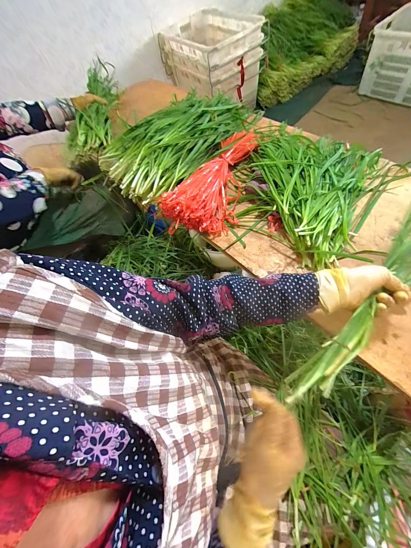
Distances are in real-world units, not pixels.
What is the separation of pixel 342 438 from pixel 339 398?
10.7 cm

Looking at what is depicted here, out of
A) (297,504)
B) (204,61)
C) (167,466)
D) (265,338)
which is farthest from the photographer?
(204,61)

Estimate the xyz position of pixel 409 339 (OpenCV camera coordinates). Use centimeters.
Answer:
(34.2, 11.1, 36.0)

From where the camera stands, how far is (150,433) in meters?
0.15

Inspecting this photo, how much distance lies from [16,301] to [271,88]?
2.31 m

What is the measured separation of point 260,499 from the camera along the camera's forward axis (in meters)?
0.23

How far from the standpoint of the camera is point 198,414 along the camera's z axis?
0.25m

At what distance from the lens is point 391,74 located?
59.94 inches

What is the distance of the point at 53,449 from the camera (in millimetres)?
108

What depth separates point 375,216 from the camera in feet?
1.56

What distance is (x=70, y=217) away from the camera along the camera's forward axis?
0.79 m

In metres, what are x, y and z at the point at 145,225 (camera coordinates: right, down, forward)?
(-0.290, -0.237, 1.046)

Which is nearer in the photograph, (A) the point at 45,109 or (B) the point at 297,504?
(B) the point at 297,504

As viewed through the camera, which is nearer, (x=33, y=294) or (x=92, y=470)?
(x=92, y=470)

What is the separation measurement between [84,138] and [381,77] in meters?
2.12

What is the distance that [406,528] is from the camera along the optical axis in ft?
1.31

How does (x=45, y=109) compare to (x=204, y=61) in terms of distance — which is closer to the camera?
(x=45, y=109)

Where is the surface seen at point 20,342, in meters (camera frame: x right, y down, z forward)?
(-0.123, 0.046, 0.143)

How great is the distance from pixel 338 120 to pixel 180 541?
2.23 metres

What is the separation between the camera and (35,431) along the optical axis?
108mm

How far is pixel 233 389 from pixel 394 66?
7.768 feet

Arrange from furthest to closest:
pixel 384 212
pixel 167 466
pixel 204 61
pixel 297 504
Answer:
pixel 204 61, pixel 384 212, pixel 297 504, pixel 167 466

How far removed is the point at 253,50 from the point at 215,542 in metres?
2.31
